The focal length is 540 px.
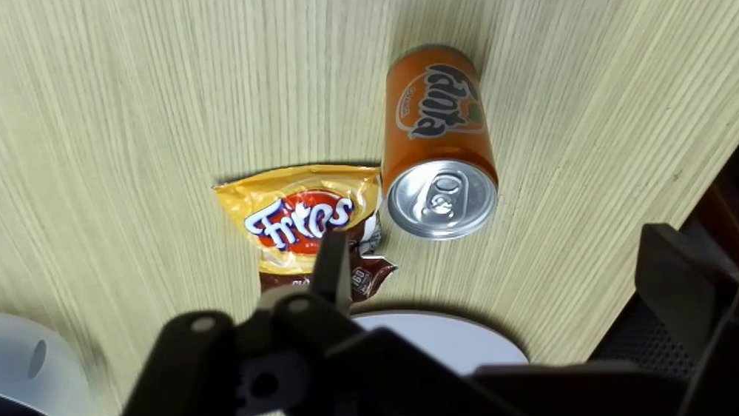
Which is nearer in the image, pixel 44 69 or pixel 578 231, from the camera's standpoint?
pixel 44 69

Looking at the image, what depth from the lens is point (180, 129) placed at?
1.205 feet

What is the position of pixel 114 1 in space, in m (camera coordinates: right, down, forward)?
(-0.142, -0.115, 0.306)

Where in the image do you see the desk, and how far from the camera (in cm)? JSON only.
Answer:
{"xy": [601, 113], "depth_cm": 34.1}

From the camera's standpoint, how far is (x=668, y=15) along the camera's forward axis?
29.5cm

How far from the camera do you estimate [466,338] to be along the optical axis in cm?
51.2

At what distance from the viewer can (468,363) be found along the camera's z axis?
538 mm

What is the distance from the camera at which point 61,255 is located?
0.470m

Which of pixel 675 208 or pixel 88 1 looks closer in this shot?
pixel 88 1

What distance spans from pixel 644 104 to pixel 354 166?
19.2 centimetres

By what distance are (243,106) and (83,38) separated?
0.320 ft

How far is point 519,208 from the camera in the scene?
15.83 inches

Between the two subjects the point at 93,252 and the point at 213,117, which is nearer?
the point at 213,117

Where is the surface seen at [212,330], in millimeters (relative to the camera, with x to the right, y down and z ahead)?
(-30, 24, 108)

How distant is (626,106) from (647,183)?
0.072m

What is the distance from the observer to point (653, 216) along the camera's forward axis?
0.402 m

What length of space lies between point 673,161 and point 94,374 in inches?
24.04

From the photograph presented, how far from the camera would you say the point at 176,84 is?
1.122 feet
